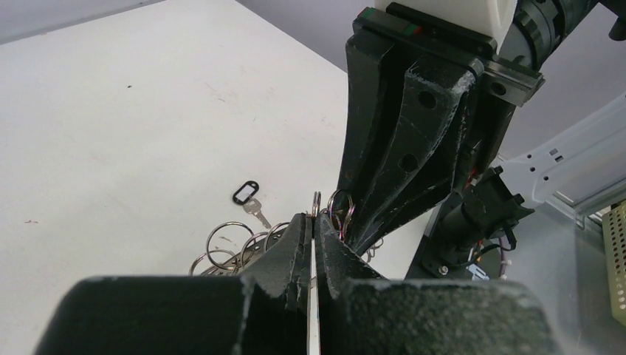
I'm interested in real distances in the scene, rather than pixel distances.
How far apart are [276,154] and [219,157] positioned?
0.295ft

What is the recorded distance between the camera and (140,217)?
0.39 m

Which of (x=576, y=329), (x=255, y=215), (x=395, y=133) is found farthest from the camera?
(x=576, y=329)

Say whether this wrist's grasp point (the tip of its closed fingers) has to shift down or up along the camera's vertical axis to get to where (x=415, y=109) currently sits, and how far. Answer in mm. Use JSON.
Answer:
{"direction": "up", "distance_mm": 47}

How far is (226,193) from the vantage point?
44.7 cm

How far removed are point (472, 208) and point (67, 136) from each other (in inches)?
22.12

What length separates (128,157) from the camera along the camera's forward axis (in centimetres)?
43.3

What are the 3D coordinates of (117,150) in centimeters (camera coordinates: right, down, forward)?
(-27.3, -4.1, 43.4)

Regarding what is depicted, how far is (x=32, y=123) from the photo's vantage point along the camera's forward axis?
41.9 centimetres

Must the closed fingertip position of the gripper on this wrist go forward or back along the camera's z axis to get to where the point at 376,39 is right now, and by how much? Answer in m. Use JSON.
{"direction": "back", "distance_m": 0.022}

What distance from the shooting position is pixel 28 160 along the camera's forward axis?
0.39 meters

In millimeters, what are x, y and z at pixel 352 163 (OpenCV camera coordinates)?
(18, -9, 163)

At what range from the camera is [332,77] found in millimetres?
696

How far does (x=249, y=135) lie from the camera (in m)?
0.53

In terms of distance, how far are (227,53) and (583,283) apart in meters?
0.79

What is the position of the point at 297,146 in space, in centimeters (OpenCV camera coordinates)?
(-3.2, -5.9, 54.5)

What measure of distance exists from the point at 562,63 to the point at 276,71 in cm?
53.9

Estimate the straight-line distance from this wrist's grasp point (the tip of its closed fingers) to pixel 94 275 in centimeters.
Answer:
30.9

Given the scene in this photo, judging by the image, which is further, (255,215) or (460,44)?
(255,215)

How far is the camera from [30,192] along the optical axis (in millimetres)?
365

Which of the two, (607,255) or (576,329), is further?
(607,255)

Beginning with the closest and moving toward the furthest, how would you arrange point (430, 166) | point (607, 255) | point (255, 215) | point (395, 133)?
point (395, 133), point (430, 166), point (255, 215), point (607, 255)

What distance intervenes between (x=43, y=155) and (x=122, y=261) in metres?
0.18

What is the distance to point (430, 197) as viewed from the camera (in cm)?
17.9

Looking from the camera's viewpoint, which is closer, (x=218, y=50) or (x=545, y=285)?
(x=545, y=285)

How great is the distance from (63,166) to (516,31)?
1.581ft

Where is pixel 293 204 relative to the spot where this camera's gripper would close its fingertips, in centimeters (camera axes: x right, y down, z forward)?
(-3.3, 1.6, 32.1)
